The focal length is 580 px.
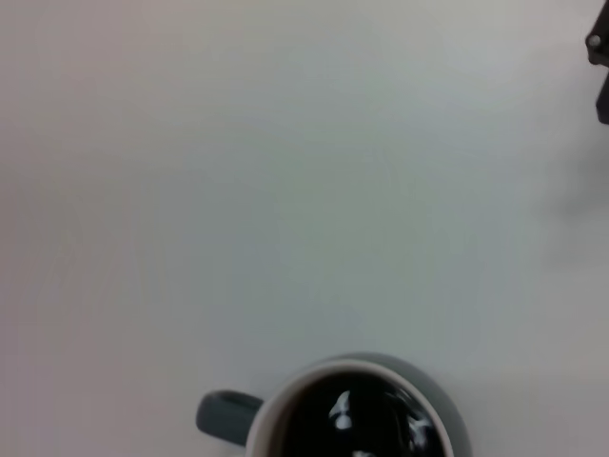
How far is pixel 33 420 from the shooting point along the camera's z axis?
0.347 m

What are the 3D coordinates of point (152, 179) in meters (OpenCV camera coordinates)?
(-0.093, -0.033, 0.371)

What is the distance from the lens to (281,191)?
1.137ft

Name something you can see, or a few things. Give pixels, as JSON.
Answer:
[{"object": "cup", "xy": [343, 419]}]

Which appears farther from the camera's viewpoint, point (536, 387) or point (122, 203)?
point (122, 203)

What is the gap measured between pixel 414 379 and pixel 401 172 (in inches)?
4.50

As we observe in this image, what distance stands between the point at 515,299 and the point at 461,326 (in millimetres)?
30

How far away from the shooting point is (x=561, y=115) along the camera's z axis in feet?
1.041

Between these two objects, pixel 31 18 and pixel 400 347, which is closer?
pixel 400 347

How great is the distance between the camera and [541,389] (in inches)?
11.20

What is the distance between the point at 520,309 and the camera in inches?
11.67

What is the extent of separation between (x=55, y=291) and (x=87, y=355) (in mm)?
48

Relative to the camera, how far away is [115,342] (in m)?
0.348

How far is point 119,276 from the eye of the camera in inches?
14.13

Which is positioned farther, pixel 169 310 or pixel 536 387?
pixel 169 310

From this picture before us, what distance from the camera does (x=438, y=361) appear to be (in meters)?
0.300

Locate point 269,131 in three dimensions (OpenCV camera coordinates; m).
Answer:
(-0.018, -0.062, 0.359)

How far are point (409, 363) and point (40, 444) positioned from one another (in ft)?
0.720
